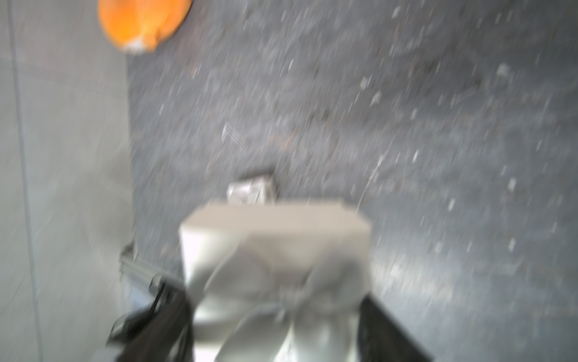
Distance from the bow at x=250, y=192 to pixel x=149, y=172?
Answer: It comes to 0.347 m.
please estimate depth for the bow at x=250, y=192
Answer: Somewhere near 0.317 m.
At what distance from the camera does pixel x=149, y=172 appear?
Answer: I'd estimate 0.513 m.
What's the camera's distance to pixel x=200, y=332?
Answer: Roughly 0.082 m from the viewpoint.
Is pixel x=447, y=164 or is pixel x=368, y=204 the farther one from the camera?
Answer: Pixel x=368, y=204 is the farther one.
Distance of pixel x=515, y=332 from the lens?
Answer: Around 0.209 m.
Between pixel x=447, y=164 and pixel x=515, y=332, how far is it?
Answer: Around 0.172 m.
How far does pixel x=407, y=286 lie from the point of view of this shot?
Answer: Estimated at 0.253 m.
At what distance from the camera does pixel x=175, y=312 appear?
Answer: 0.078 m from the camera.
